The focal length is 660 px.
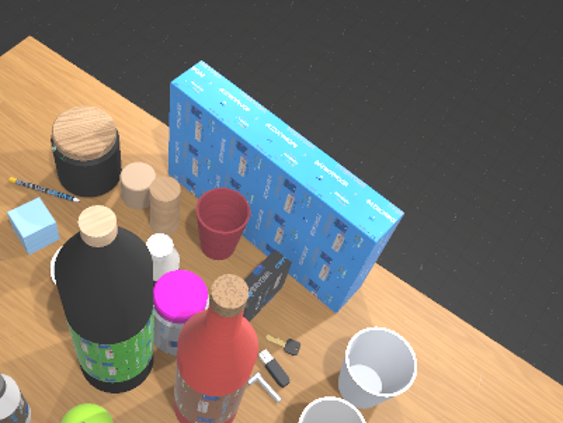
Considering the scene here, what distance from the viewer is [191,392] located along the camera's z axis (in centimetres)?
63.4

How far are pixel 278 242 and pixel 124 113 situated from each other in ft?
1.073

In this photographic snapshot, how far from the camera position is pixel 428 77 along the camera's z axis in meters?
2.081

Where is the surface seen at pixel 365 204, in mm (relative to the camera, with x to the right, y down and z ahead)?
(91, -7, 731)

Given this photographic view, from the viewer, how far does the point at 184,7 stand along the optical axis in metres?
2.086

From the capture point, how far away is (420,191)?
1.836 m

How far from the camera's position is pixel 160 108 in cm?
185.1

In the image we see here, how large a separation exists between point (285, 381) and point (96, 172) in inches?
14.06

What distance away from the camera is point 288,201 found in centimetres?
77.1

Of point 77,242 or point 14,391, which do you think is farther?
point 14,391

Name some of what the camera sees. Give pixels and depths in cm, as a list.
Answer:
- bottle (108, 301): 56.0 cm
- cylinder (164, 205): 81.9 cm

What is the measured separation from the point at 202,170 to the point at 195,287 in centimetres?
19.3

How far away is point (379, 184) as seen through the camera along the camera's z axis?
182.7cm

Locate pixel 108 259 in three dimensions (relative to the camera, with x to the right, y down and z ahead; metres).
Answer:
(-0.143, 0.039, 0.541)

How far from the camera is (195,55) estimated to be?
6.503 feet

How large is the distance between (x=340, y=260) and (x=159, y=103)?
121.7 cm
